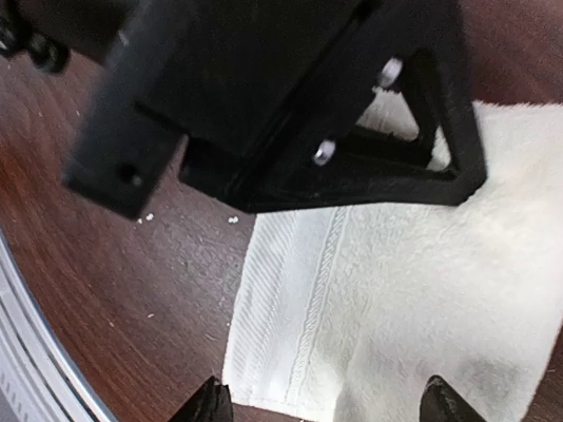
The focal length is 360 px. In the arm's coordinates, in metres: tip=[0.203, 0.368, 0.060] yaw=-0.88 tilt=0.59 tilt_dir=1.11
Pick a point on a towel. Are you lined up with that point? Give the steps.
Towel: pixel (363, 302)
Where the gripper would land: (350, 358)
Gap right in the picture ≈ 0.005 m
Gap up in the picture ≈ 0.023 m
Picture right, in the arm's axes = (cos(yaw), sin(yaw)) = (cos(-0.88), sin(-0.88)) = (0.637, -0.771)
Picture up, in the arm's axes = (-sin(yaw), cos(yaw)) = (0.771, 0.637)
Move = gap right × picture right + gap up × picture up = 0.005 × (0.637, -0.771) + 0.023 × (0.771, 0.637) = (0.021, 0.011) m
New position = tip + move = (0.203, 0.368) + (0.021, 0.011) = (0.224, 0.379) m
Distance to move = √(0.021² + 0.011²) = 0.024 m
Lined up (within 0.02 m)? 0.024 ≥ 0.02, so no
